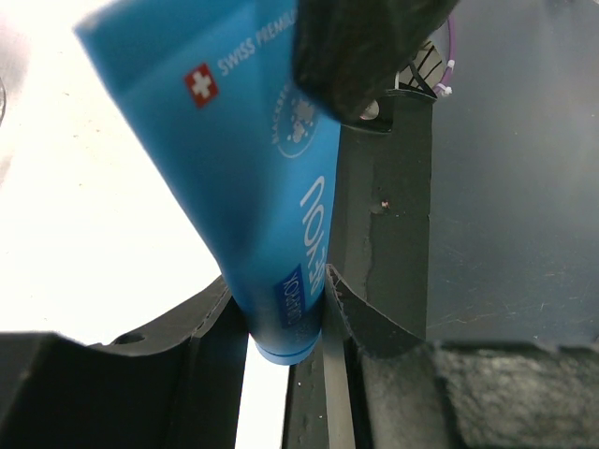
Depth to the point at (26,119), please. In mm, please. About 292 mm
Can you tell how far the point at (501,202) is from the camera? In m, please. About 0.429 m
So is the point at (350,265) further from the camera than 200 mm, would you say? Yep
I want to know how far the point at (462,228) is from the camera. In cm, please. About 40.4 cm
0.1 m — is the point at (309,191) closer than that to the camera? Yep
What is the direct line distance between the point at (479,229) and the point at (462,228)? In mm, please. About 24 mm
